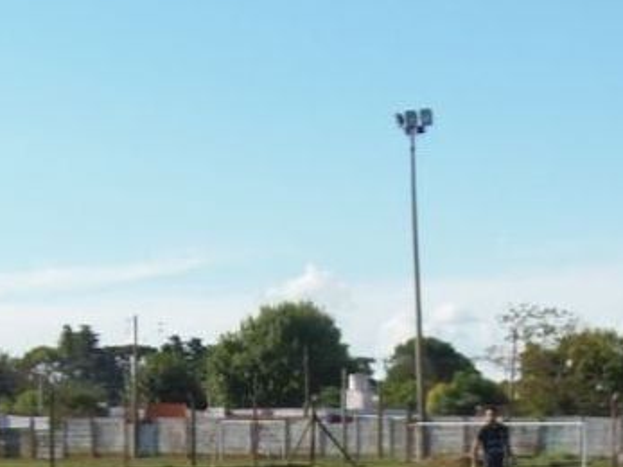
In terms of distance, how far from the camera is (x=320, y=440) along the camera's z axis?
70.3 meters

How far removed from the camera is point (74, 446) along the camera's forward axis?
251 feet

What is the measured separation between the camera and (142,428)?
76.8 meters

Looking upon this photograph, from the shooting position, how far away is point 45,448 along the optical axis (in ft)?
242

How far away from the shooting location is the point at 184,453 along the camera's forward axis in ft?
241

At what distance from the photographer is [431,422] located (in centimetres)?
5982

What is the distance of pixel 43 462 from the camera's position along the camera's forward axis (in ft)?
206

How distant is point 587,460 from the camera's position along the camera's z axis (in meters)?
58.4
